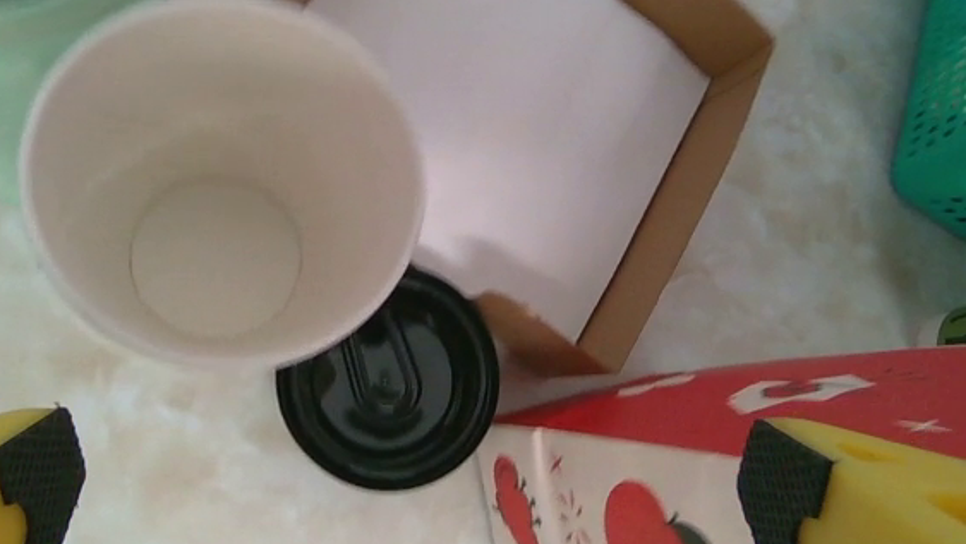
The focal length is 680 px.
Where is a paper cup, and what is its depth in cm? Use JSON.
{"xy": [223, 187], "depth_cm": 25.5}
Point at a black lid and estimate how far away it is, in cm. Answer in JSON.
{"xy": [388, 409], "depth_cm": 27.9}
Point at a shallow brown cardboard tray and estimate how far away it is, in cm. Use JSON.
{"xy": [709, 24], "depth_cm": 36.8}
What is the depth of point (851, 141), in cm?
42.8
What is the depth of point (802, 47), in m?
0.438
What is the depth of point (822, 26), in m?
0.449
